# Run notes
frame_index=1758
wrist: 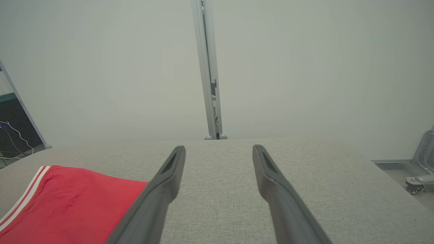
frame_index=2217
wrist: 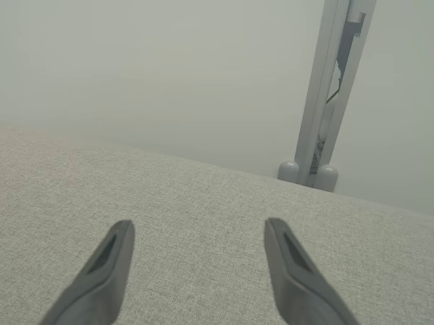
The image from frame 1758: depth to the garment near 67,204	259 millimetres
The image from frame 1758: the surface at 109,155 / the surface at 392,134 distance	1121 millimetres
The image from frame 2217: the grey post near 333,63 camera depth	555 millimetres
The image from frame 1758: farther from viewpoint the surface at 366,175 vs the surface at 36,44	The surface at 36,44
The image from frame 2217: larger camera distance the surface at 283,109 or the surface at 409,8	The surface at 283,109
